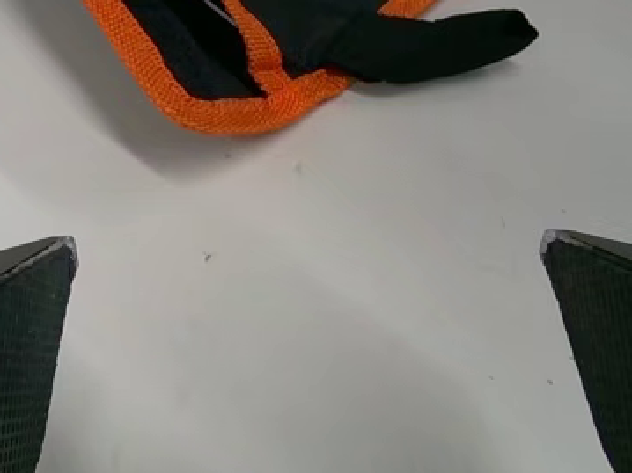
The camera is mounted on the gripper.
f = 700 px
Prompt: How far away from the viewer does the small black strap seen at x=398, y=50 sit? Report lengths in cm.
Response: Close to 18.6 centimeters.

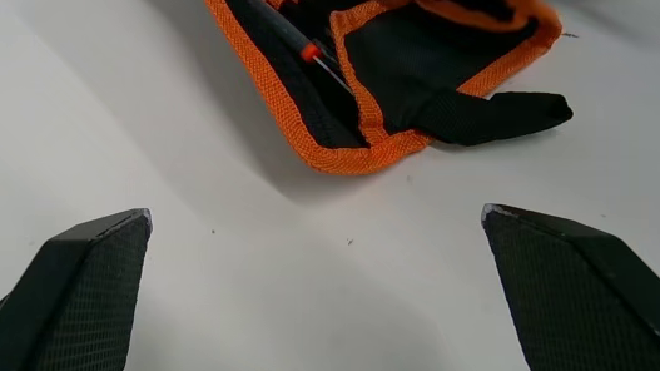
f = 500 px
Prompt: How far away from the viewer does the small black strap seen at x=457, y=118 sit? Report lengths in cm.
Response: Close to 18.2 centimeters.

